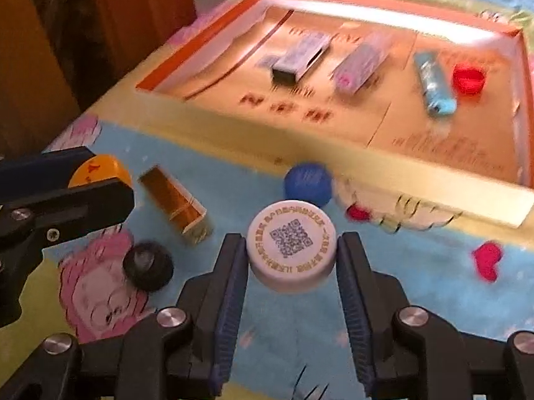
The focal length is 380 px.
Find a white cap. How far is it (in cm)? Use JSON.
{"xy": [292, 237], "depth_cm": 11.9}
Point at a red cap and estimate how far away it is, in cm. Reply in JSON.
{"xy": [469, 80], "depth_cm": 31.0}
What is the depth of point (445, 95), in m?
0.281
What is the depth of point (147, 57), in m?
0.399
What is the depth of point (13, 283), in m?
0.079
